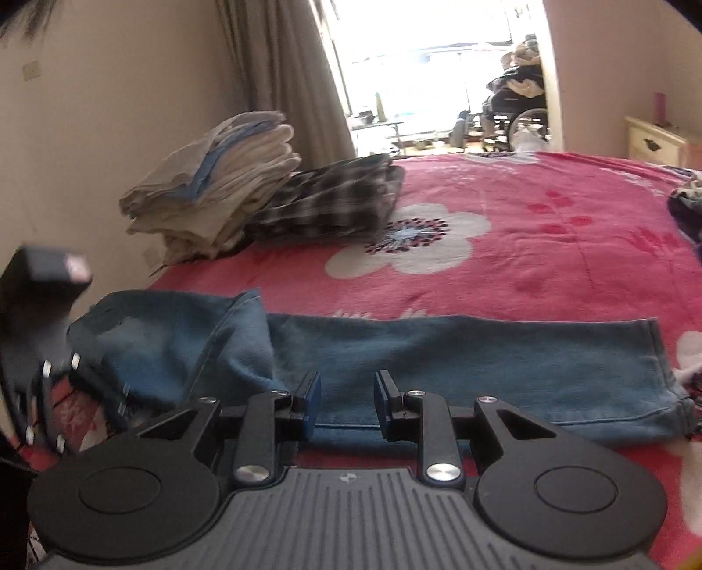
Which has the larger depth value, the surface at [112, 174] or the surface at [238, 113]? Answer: surface at [238, 113]
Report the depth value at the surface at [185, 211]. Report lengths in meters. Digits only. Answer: 0.5
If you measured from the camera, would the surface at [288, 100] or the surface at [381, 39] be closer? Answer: surface at [288, 100]
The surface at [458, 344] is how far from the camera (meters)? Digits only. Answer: 0.3
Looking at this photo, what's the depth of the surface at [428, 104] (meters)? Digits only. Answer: 2.3
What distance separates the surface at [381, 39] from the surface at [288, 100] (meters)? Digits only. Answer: 1.4
